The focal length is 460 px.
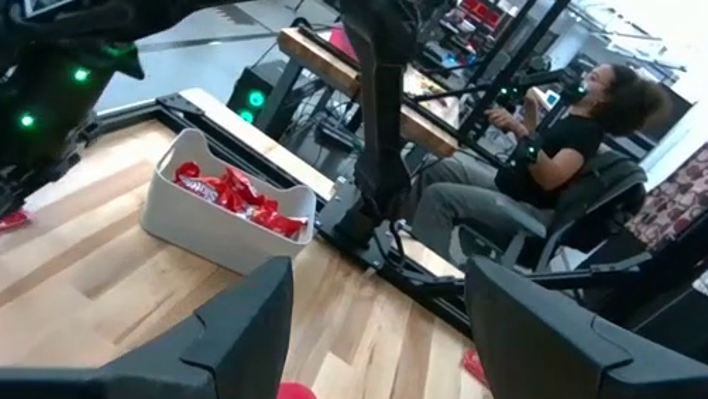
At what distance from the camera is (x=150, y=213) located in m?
0.506

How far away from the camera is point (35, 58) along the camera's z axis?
0.328 m

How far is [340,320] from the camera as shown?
1.930 feet

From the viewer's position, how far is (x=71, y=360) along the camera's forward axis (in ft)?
1.204

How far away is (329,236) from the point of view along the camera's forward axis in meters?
0.704

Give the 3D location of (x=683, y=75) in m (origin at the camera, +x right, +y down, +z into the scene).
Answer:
(3.003, -1.135, 4.214)

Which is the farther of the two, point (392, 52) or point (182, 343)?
point (392, 52)

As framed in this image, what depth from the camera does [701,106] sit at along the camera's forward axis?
4131 mm

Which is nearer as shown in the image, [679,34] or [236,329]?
[236,329]

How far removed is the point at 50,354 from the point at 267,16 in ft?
17.228

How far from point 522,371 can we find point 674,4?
5319mm

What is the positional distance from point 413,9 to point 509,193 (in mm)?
1609

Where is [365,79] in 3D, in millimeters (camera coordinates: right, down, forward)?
(13, -136, 521)

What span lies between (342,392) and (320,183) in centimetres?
42.8

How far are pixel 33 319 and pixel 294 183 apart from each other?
1.467 feet

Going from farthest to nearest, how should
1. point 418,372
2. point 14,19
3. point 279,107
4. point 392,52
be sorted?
point 279,107
point 418,372
point 392,52
point 14,19

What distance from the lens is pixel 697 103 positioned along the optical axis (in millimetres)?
4157

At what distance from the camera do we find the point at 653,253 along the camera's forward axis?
0.613m

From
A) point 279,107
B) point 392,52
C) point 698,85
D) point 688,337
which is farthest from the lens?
point 698,85

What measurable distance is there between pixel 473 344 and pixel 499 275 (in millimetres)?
670

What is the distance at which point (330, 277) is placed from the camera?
0.647m

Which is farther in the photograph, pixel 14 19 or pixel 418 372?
pixel 418 372

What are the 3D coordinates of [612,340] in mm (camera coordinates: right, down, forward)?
(38, 21, 68)
